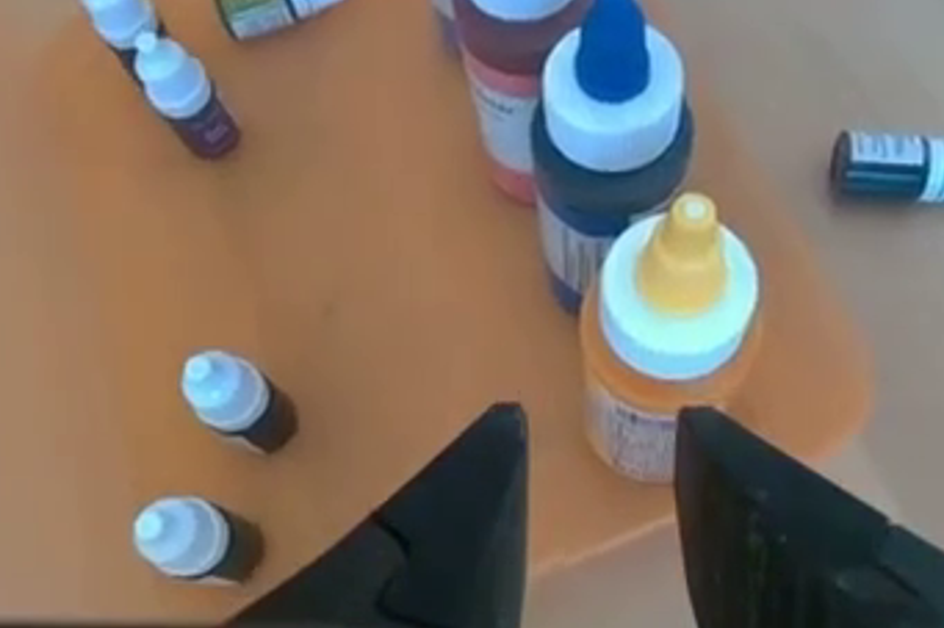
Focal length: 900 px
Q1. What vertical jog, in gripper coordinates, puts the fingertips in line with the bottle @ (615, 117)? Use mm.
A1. up: 30

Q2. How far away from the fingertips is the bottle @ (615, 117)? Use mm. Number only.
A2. 83

